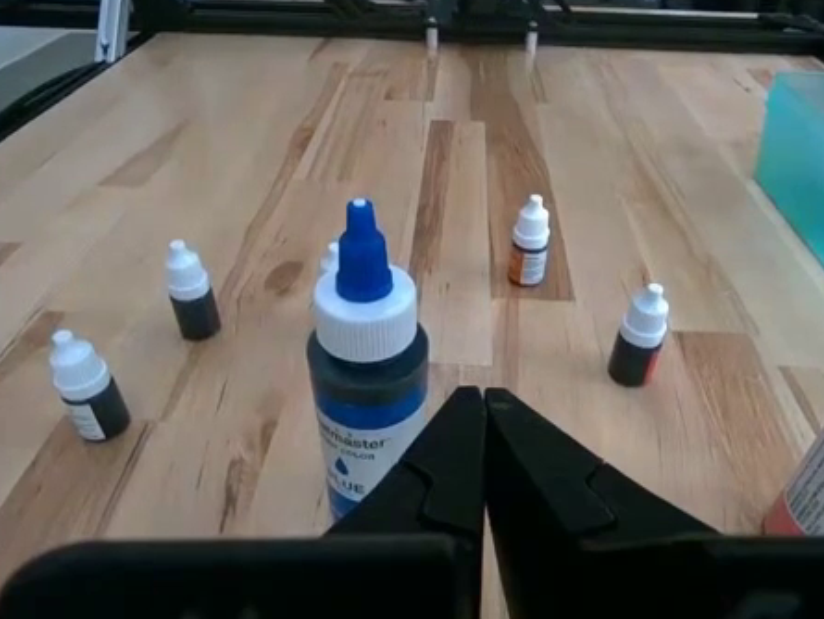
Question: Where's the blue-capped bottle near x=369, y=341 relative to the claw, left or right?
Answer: Left.

